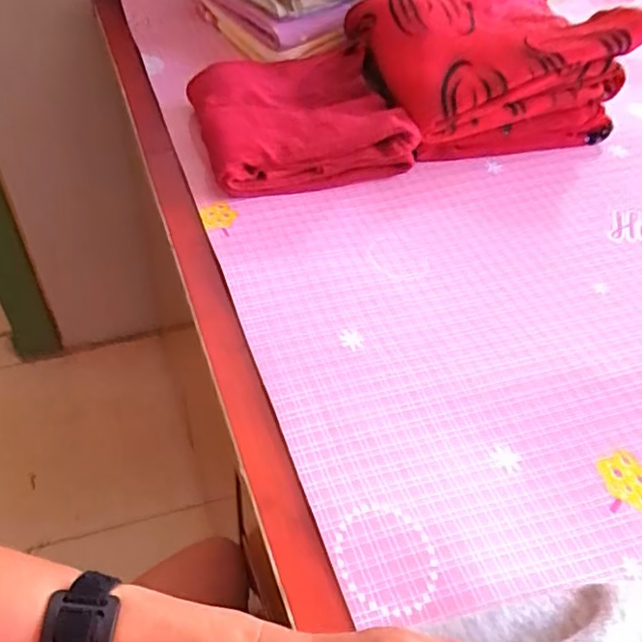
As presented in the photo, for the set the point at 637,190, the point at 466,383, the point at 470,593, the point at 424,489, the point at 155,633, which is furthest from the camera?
the point at 637,190

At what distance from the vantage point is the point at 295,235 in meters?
0.616

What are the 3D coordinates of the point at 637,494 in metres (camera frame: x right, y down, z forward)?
(0.211, 0.119, 0.433)

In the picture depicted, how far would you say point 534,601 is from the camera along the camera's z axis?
0.356m

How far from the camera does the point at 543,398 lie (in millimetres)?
488

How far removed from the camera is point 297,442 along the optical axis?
0.440 metres

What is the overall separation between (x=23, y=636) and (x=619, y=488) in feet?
1.260

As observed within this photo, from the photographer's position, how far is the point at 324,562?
0.382 m

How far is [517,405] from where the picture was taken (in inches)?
18.94

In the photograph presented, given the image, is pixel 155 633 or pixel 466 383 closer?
pixel 155 633

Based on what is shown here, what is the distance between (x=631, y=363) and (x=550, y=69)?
0.299 m

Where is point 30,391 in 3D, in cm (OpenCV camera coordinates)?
(-72.5, 17.5, 148.1)

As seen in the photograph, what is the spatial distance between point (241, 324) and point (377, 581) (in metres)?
0.240

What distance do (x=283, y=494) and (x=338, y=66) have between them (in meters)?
0.515

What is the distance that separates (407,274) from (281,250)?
118 mm

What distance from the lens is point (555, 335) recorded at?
1.755 ft

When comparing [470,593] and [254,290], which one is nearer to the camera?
[470,593]

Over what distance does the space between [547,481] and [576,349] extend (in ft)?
0.421

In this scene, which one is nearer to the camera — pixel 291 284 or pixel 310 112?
pixel 291 284

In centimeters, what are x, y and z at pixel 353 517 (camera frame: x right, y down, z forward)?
(2.1, 13.0, 40.1)

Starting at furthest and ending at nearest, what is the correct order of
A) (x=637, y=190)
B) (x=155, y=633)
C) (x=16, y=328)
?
(x=16, y=328), (x=637, y=190), (x=155, y=633)

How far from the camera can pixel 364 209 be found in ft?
2.139

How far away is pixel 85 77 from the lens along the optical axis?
1232 millimetres
